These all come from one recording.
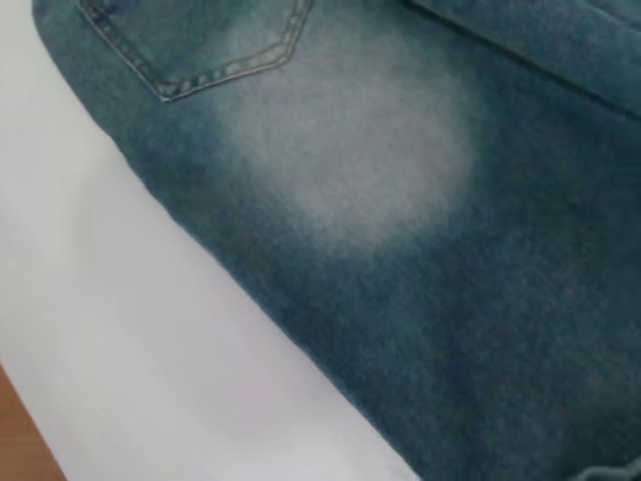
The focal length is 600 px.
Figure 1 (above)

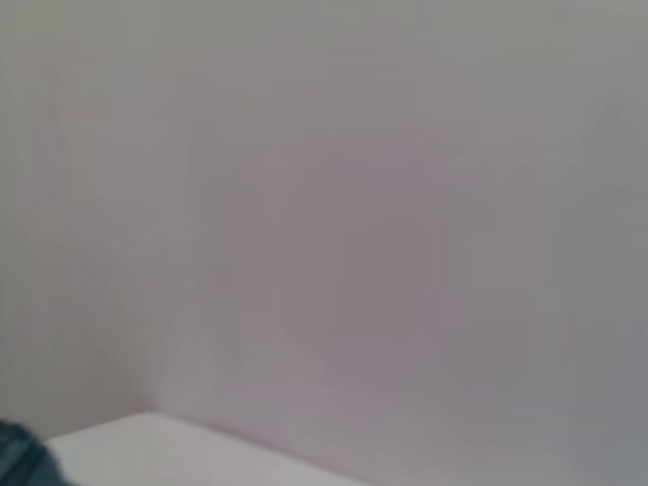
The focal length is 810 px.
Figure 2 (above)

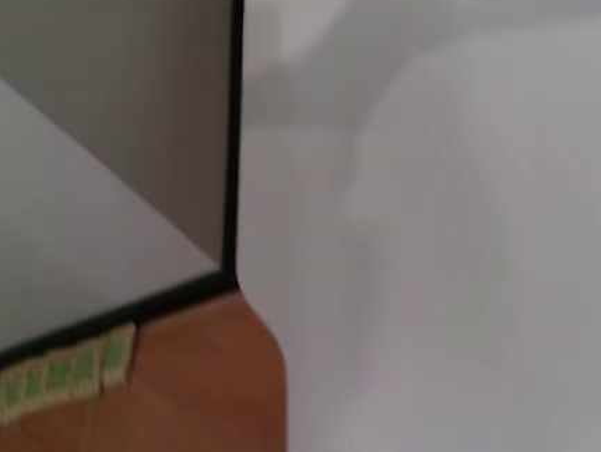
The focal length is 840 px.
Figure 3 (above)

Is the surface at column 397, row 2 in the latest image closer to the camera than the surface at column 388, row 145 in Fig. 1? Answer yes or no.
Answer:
No
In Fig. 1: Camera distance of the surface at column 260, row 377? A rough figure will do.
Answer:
0.21 meters
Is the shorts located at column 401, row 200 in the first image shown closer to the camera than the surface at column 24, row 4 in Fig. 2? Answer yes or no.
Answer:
Yes
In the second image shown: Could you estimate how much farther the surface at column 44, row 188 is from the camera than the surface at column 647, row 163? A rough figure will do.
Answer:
0.43 meters
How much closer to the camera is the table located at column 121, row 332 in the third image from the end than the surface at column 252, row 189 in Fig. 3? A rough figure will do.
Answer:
0.12 meters
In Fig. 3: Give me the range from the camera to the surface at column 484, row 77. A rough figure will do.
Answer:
0.32 meters
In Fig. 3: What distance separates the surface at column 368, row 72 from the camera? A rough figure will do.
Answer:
0.36 meters
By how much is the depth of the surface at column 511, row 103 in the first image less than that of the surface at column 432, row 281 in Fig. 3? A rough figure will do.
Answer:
0.08 meters
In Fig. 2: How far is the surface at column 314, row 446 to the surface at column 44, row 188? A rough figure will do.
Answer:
0.42 meters
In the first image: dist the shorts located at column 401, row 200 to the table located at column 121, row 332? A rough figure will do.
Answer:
0.12 meters
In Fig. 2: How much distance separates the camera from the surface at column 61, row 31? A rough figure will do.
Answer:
0.80 meters
